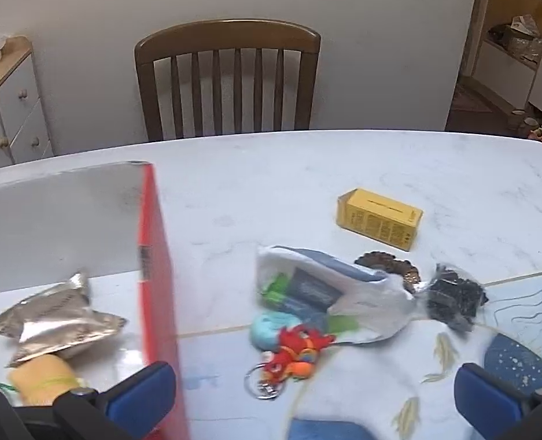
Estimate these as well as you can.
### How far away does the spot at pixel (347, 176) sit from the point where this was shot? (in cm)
49.3 centimeters or so.

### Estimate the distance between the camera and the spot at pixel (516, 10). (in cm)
The depth is 236.0 centimeters.

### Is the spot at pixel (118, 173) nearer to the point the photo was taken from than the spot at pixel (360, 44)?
Yes

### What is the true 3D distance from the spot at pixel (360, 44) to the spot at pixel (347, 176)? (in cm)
Approximately 83.7 centimeters.

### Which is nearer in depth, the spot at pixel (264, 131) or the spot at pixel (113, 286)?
It's the spot at pixel (113, 286).

